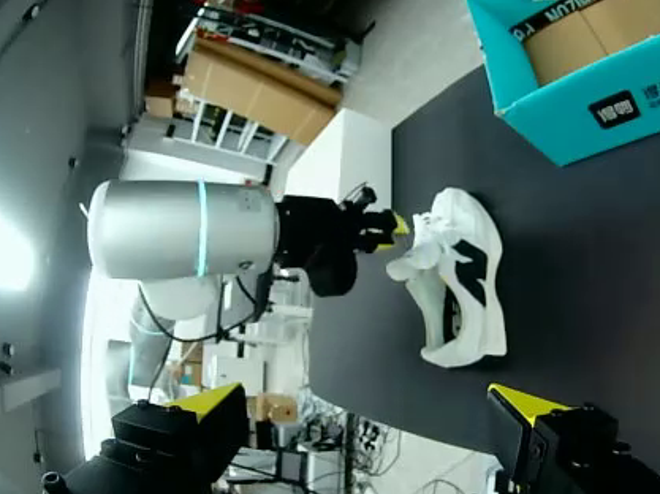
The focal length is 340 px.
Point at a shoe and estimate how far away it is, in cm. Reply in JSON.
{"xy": [455, 255], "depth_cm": 46.4}
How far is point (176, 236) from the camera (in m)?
0.265
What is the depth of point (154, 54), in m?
3.400
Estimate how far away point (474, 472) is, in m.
1.236
